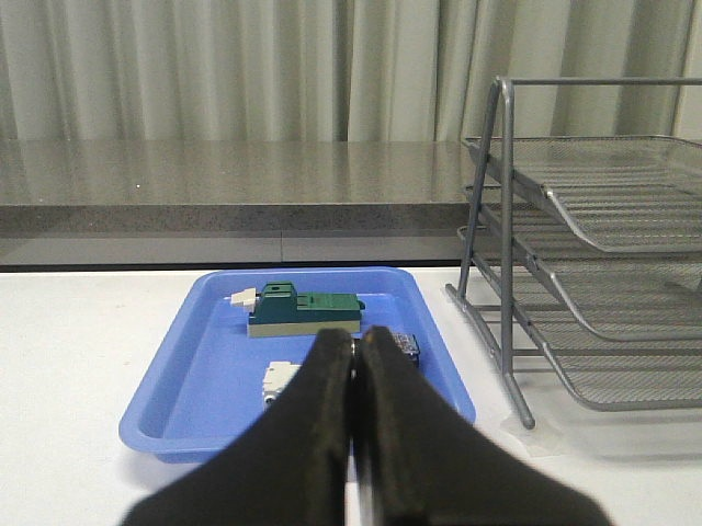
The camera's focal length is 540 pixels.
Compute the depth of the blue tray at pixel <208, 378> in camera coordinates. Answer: The blue tray at pixel <208, 378> sits about 48.8 cm away.
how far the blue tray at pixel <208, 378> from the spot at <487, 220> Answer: Just about 31.2 cm.
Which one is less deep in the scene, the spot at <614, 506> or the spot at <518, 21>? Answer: The spot at <614, 506> sits closer.
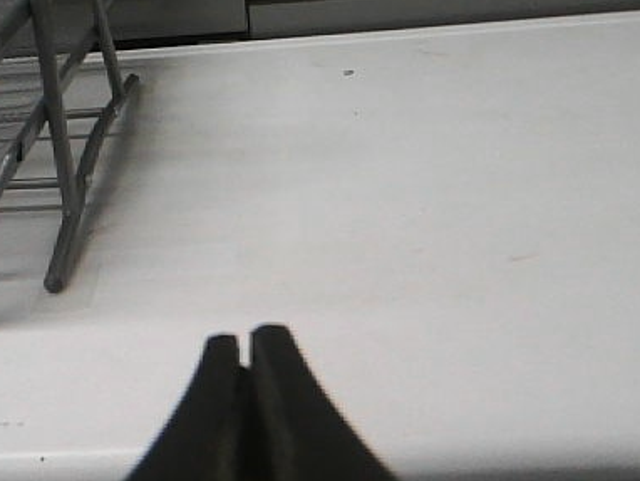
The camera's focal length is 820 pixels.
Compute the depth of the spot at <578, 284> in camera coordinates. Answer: The spot at <578, 284> sits about 42.5 cm away.
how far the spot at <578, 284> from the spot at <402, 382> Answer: Just about 11.2 cm.
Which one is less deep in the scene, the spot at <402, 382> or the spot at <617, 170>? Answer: The spot at <402, 382> sits closer.
